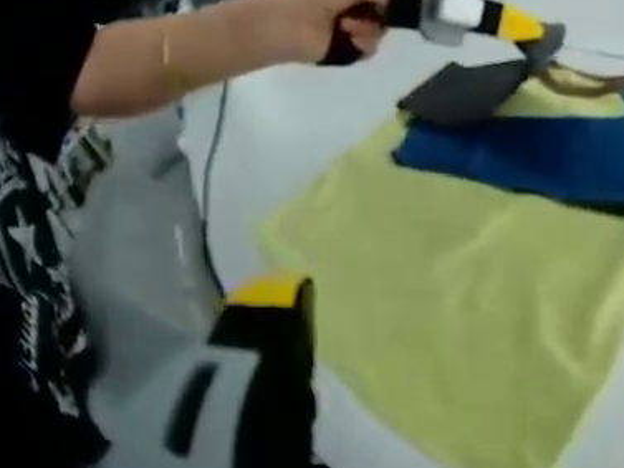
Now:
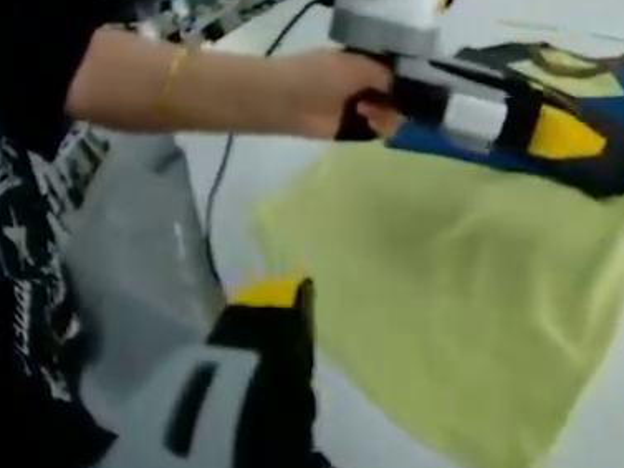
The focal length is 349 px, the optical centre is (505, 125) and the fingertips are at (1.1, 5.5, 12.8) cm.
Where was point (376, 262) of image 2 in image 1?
[381, 276]
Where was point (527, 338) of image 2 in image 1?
[531, 353]
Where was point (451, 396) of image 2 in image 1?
[455, 409]
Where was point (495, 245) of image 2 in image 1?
[501, 262]
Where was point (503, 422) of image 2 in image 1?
[506, 435]
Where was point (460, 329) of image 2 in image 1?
[466, 345]
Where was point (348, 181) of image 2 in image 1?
[354, 195]
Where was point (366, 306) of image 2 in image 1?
[370, 319]
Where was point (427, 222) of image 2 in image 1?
[434, 238]
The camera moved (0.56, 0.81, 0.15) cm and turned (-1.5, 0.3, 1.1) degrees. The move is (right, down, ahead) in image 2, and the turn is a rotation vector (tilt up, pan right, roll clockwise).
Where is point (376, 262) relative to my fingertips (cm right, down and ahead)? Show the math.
In image 1: (381, 276)
Lens distortion: too large to triangulate
Depth ~ 25.1 cm
Right of the camera ~ -10.3 cm
Down from the camera ~ 11.0 cm
From the fingertips = (right, down, depth) - fingertips = (-10.3, 11.0, 25.1) - (1.1, 5.5, 12.8) = (-11.4, 5.5, 12.3) cm
Between the fingers? no
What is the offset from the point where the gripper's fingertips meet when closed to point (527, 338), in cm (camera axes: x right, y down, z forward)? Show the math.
In image 1: (531, 353)
Lens distortion: too large to triangulate
Depth ~ 18.9 cm
Right of the camera ~ 1.4 cm
Down from the camera ~ 13.3 cm
From the fingertips = (right, down, depth) - fingertips = (1.4, 13.3, 18.9) - (1.1, 5.5, 12.8) = (0.3, 7.8, 6.1) cm
Between the fingers? no
